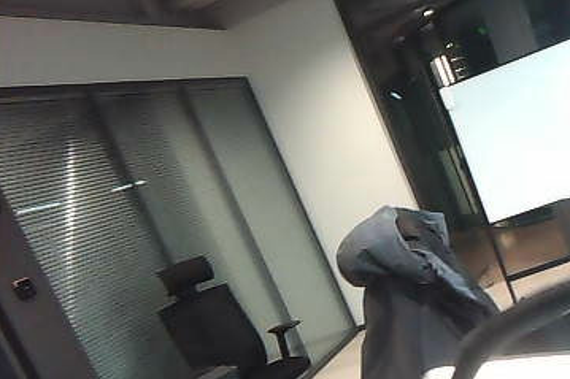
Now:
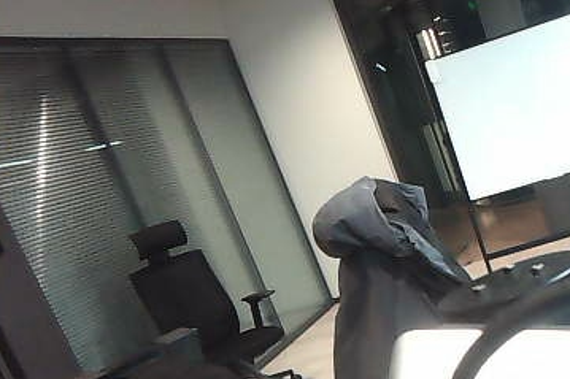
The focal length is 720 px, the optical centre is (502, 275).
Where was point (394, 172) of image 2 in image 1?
[413, 198]
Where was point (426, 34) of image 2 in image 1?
[439, 61]
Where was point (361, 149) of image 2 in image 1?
[379, 178]
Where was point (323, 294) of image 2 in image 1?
[347, 322]
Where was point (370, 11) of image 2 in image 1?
[384, 42]
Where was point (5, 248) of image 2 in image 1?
[38, 290]
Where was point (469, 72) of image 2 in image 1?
[483, 96]
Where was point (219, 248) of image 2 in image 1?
[245, 281]
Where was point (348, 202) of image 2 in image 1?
[370, 231]
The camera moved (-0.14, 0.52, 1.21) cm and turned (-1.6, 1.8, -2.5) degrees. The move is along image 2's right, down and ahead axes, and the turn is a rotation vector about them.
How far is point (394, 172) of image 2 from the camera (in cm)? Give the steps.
In image 1: (413, 198)
Lens distortion: small
Corrected for the turn = (413, 198) rotated by (1.6, -1.8, 2.5) degrees = (394, 173)
Disparity in y = 173 - 172 = 1 px, too small to triangulate
Estimated depth ≈ 570.3 cm
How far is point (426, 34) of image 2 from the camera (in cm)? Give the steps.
In image 1: (439, 61)
Lens distortion: small
Corrected for the turn = (439, 61) rotated by (1.6, -1.8, 2.5) degrees = (425, 35)
Disparity in x = 425 - 426 = -1 px, too small to triangulate
Estimated depth ≈ 556.4 cm
